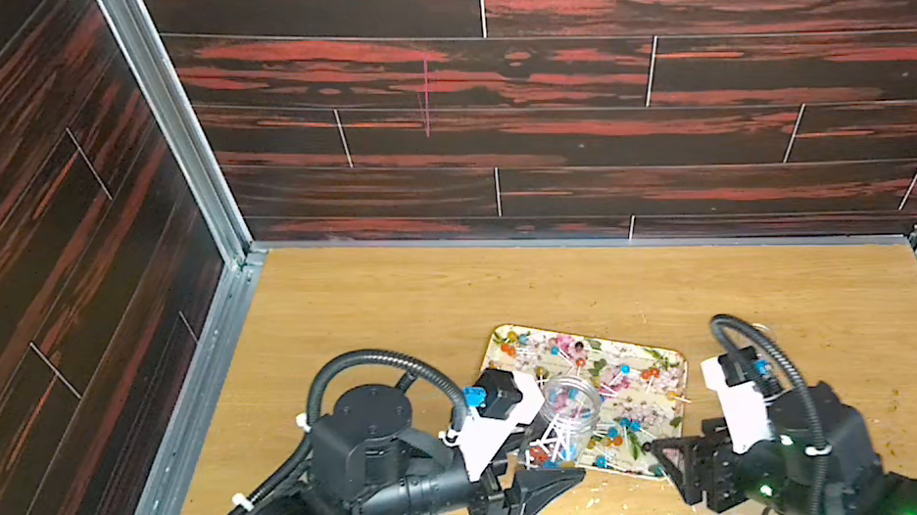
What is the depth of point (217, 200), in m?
1.15
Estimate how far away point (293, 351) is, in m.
1.10
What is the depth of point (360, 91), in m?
1.01
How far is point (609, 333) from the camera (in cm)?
110.0
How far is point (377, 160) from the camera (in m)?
1.10
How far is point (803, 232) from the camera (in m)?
1.23
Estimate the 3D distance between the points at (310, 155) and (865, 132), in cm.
83.9
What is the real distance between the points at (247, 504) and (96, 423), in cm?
47.7
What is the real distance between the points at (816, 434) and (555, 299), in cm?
66.0
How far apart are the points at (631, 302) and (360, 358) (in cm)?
72.3
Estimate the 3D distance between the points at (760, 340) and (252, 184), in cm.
91.8
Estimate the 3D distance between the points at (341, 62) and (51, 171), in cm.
37.0
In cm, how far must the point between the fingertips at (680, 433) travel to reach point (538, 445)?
19.1
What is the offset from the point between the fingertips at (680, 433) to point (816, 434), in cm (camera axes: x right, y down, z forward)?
5.8, -3.7, -22.9
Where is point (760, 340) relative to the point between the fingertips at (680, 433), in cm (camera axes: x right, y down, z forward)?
1.5, -10.7, -23.4
